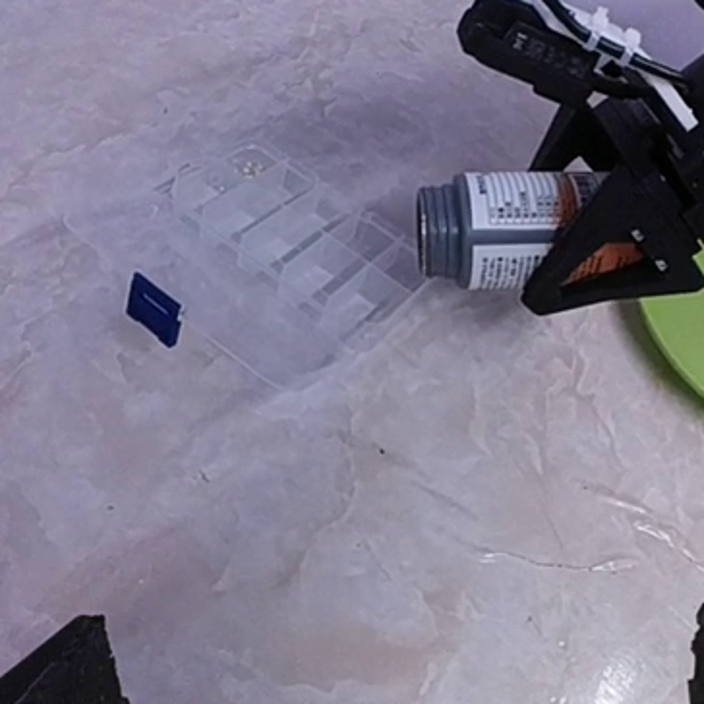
The labelled bottle at [486, 229] sits 28.2cm from the camera.
Measured left/right from the fingertips, the labelled bottle at [486, 229] sits 3.7cm to the right.
